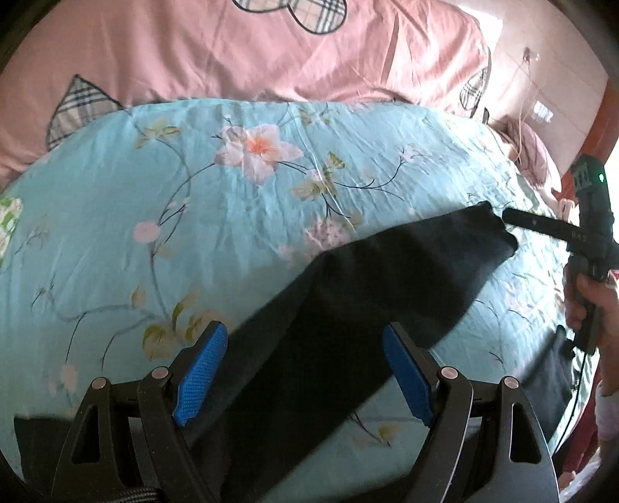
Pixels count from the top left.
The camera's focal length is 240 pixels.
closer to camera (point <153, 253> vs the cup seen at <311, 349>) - Not in view.
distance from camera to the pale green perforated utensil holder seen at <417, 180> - No pale green perforated utensil holder in view.
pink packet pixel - Pink packet not found.
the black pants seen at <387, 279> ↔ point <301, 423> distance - 5.5 in.
